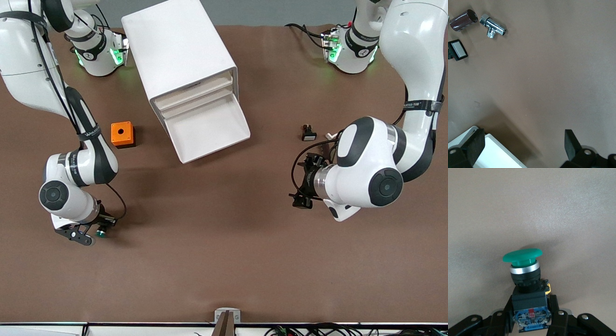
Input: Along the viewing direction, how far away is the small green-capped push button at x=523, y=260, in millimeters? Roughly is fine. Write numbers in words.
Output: One hundred twenty-four millimetres
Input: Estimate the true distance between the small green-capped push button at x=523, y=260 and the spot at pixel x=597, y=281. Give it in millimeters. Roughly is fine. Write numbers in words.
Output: Ninety-eight millimetres
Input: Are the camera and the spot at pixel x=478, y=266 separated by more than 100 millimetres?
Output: Yes
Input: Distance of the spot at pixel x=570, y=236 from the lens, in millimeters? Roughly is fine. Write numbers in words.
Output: One hundred fifty-two millimetres
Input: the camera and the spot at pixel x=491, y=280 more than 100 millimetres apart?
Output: Yes
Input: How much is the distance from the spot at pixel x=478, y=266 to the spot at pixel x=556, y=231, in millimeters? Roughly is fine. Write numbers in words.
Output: Ninety-eight millimetres
